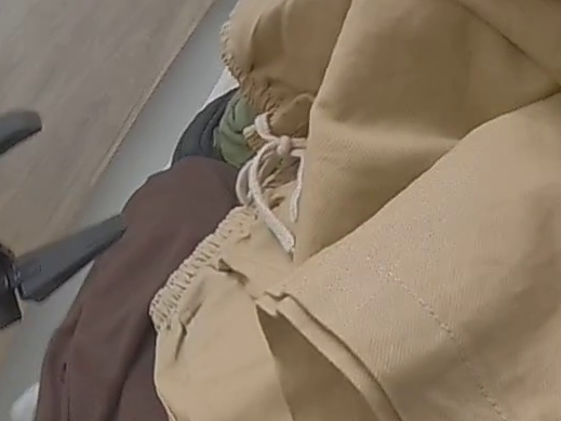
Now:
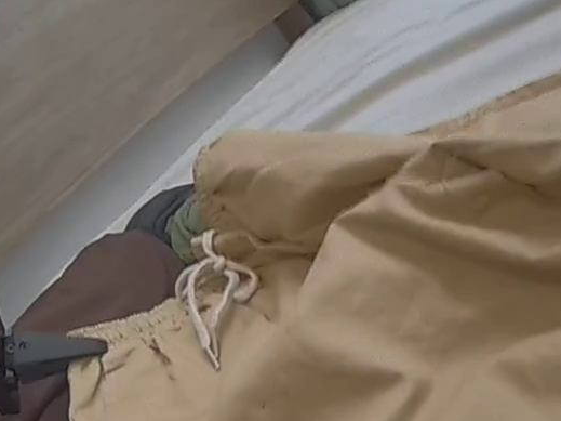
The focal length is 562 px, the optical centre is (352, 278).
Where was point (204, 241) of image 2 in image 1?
[258, 128]
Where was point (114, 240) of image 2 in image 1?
[160, 178]
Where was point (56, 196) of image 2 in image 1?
[95, 169]
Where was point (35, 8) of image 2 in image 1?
out of view
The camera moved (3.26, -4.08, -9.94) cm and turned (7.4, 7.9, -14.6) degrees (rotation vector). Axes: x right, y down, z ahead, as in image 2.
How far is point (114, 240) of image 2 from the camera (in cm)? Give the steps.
In image 1: (160, 178)
Lens distortion: too large to triangulate
Depth ≈ 58.5 cm
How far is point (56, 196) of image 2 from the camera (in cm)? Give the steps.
In image 1: (95, 169)
Lens distortion: too large to triangulate
Depth ≈ 93.2 cm
